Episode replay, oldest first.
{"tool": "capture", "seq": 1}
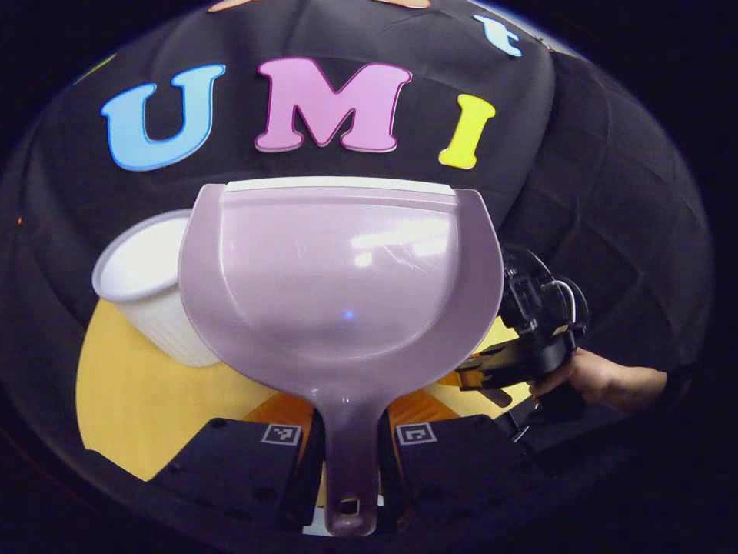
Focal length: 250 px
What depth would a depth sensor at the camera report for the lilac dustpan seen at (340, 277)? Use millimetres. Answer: 149 millimetres from the camera.
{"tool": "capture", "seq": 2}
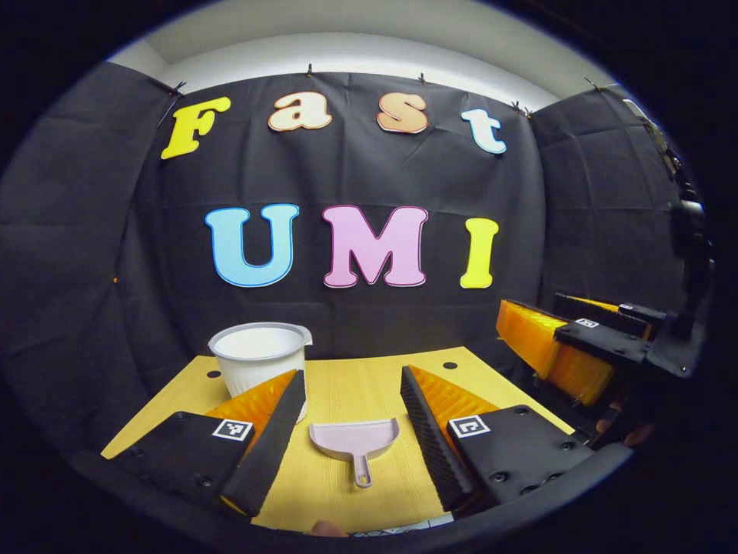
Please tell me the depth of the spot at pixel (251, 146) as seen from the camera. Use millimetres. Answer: It's about 366 millimetres away.
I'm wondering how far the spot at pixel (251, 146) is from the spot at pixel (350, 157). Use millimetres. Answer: roughly 193 millimetres
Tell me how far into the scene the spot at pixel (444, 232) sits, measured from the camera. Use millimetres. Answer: Around 473 millimetres.
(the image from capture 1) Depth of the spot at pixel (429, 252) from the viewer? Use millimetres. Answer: The spot at pixel (429, 252) sits about 156 millimetres away.
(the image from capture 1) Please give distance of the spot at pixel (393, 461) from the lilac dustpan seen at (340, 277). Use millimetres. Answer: Around 116 millimetres.
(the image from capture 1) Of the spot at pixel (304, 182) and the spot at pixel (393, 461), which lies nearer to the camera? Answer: The closer one is the spot at pixel (393, 461).
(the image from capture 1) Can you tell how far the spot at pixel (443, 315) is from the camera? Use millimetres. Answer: Maybe 148 millimetres.
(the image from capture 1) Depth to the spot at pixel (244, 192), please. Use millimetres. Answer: The depth is 139 millimetres.
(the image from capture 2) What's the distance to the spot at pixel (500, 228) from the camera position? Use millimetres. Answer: 487 millimetres, roughly.
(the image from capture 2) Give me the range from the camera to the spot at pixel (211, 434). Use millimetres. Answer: It's about 55 millimetres away.
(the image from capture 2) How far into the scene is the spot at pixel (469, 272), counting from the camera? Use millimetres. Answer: Depth: 493 millimetres.
